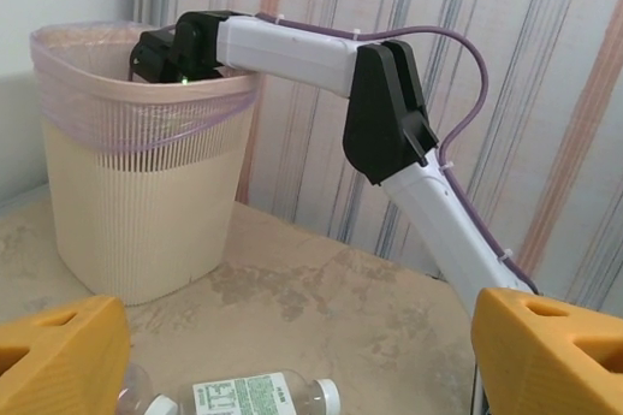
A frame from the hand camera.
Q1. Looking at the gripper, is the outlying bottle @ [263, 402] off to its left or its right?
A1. left

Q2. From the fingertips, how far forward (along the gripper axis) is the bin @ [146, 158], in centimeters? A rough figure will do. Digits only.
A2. 37

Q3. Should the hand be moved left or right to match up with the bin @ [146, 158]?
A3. left

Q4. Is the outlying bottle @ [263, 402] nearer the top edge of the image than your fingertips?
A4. no

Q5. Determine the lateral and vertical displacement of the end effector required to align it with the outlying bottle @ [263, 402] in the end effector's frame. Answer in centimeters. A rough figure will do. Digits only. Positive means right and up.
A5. [-3, -36]

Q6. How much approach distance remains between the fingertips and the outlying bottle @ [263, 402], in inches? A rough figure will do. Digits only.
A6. 9

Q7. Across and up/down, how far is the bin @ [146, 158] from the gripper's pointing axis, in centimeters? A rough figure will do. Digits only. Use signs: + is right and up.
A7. [-16, -16]

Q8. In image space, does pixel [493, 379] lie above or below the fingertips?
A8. below

